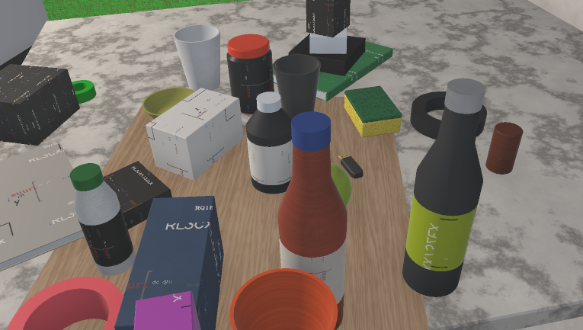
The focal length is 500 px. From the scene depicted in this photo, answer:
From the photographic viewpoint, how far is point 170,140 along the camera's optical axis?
0.674 meters

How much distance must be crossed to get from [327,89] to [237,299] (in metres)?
0.533

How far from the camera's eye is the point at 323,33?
0.889 metres

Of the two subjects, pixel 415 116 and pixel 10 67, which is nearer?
pixel 415 116

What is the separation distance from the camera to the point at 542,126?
0.778m

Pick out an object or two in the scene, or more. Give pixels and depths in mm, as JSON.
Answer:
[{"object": "cup", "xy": [200, 55], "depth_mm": 854}, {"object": "bottle", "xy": [314, 209], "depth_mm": 400}, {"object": "box", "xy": [21, 104], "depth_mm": 740}]

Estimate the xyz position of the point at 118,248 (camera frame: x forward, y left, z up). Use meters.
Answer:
(0.547, 0.190, -0.092)

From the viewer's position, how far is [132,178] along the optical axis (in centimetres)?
66.0

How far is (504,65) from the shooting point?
3.105 ft

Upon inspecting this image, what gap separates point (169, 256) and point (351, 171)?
30.6 cm

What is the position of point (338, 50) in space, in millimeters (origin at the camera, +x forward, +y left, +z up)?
(902, -86, 207)

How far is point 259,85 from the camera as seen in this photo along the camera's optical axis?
2.624ft

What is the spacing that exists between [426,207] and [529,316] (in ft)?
0.563

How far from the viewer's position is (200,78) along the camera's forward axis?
0.885 meters

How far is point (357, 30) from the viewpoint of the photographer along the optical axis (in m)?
1.109

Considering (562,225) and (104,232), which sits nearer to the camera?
(104,232)

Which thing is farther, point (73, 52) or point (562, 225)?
point (73, 52)

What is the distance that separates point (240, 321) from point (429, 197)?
7.86 inches
